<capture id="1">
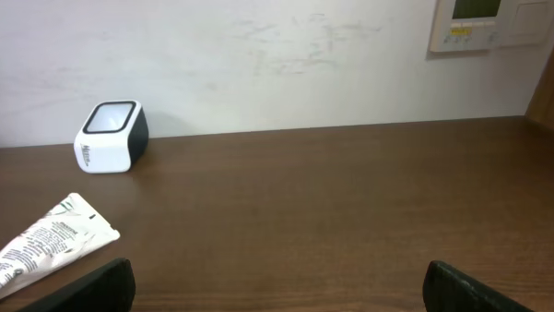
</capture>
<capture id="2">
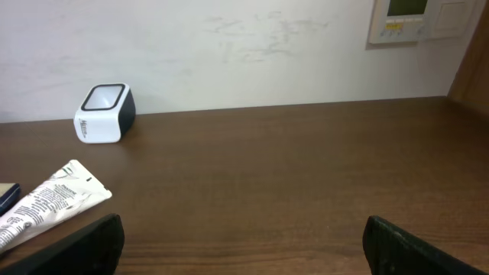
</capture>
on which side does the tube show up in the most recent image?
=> Left
